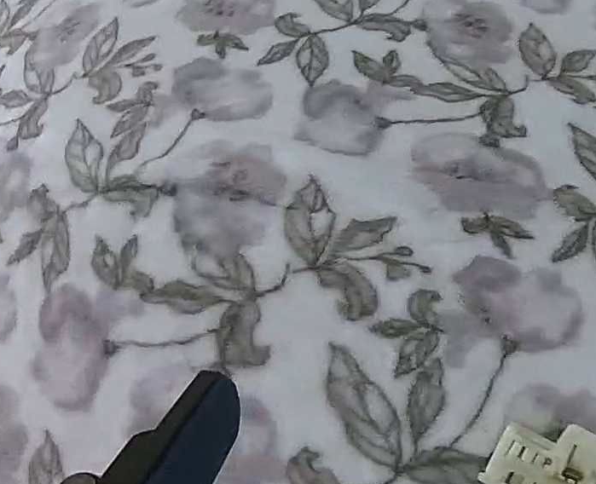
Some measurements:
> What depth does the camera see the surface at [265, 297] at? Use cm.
about 24.2 centimeters
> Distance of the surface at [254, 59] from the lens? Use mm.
about 308 millimeters
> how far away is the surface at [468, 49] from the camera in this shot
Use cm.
about 29.8 centimeters
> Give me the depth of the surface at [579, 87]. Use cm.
about 27.9 centimeters
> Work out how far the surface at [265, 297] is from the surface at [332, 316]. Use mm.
about 32 millimeters
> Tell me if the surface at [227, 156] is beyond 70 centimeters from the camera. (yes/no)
no
